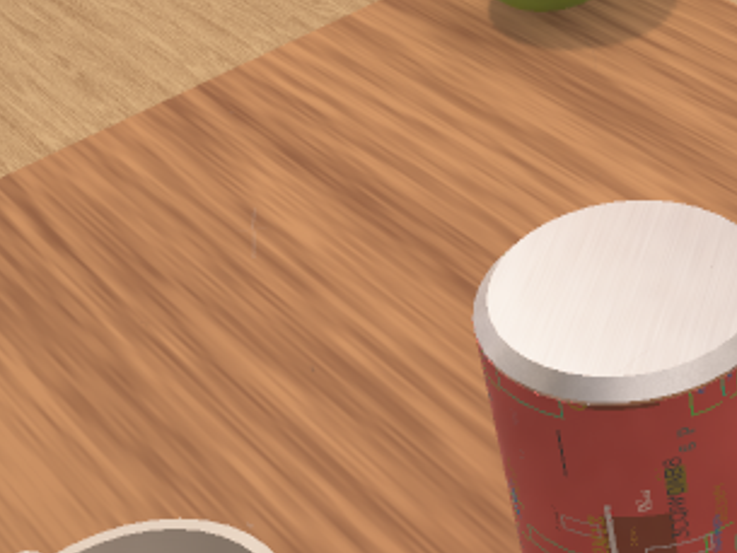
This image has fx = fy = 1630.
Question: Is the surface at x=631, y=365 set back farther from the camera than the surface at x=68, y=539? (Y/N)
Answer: N

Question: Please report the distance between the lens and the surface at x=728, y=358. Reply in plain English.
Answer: Its depth is about 14.0 inches.

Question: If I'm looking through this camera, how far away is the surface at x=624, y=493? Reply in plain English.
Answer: Close to 14.6 inches.

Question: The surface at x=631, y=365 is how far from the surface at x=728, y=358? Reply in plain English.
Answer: That's roughly 0.9 inches.

